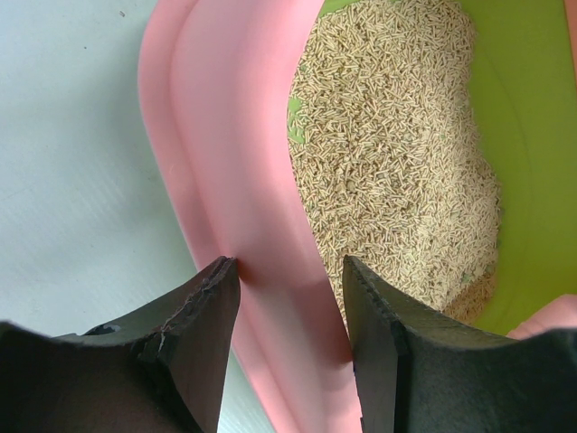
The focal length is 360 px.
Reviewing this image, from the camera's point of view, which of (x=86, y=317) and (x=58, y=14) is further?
(x=86, y=317)

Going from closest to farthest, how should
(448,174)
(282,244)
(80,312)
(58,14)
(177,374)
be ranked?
(177,374)
(282,244)
(58,14)
(80,312)
(448,174)

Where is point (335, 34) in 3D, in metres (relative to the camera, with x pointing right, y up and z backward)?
(0.033, 0.125, -0.243)

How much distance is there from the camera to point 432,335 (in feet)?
0.22

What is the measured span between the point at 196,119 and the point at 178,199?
0.117 ft

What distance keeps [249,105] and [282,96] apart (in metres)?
0.01

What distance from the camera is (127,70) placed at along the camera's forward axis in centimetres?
20.9

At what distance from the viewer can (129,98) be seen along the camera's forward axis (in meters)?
0.21

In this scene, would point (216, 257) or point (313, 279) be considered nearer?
point (313, 279)

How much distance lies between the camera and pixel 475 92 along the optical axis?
28.6 centimetres

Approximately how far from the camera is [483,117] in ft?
0.95

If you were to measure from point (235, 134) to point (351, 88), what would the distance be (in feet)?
0.56

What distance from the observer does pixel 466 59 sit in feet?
0.91

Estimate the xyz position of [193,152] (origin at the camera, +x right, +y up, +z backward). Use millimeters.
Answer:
(-34, 23, -128)

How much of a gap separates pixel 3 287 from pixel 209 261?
0.15 m

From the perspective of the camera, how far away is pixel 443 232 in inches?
11.06

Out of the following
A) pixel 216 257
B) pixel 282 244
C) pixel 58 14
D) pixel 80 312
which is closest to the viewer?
pixel 282 244

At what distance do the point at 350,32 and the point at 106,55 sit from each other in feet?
0.52

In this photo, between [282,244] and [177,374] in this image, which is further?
[282,244]

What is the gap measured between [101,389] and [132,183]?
18.7 cm

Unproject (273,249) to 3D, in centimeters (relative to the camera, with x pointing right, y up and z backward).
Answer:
(-0.5, -1.1, -11.3)

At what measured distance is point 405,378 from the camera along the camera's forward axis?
0.214 ft

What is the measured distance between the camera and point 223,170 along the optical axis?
0.12m
